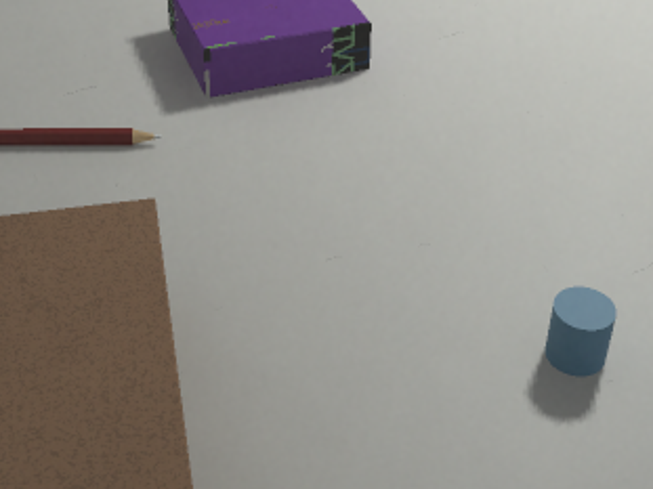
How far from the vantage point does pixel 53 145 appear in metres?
0.473

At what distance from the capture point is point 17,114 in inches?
19.35

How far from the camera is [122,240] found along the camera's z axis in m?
0.352

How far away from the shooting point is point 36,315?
12.80 inches

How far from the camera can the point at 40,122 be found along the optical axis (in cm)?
48.7

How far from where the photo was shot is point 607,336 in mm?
363

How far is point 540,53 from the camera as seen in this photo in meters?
0.541
